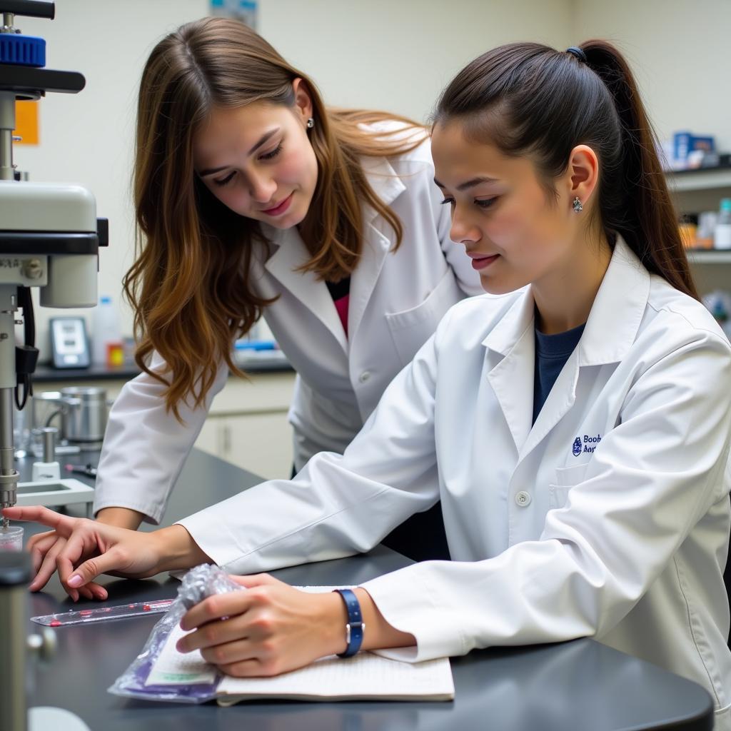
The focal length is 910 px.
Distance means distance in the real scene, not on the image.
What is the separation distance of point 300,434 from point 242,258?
0.53 meters

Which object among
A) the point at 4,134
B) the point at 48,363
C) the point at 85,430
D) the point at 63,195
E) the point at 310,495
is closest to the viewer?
the point at 63,195

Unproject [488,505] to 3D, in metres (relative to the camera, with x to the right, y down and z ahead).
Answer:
(0.17, 0.20, 1.28)

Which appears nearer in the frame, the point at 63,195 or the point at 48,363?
the point at 63,195

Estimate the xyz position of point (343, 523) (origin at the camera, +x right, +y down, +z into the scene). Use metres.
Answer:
(-0.03, 0.23, 1.30)

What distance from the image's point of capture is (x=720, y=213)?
12.1 ft

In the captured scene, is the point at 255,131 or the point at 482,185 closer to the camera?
the point at 482,185

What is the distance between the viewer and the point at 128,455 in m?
1.54

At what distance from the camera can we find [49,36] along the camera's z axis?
11.6ft

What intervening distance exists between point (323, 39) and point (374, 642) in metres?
3.50

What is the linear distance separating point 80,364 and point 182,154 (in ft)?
7.16

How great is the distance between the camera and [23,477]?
1864 mm

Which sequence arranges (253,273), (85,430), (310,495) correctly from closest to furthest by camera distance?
(310,495) < (253,273) < (85,430)

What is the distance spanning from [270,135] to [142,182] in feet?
0.80

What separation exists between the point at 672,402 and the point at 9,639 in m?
0.77

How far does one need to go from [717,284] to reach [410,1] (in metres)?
1.87

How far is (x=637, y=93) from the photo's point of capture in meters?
1.31

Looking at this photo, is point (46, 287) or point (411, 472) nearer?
point (46, 287)

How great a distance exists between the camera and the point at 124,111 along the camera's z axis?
3652mm

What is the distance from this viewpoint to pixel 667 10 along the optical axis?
4.04 meters

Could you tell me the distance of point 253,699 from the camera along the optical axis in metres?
0.86

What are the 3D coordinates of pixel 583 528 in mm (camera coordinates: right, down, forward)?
(244, 182, 1017)

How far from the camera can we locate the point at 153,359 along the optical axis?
1678 mm
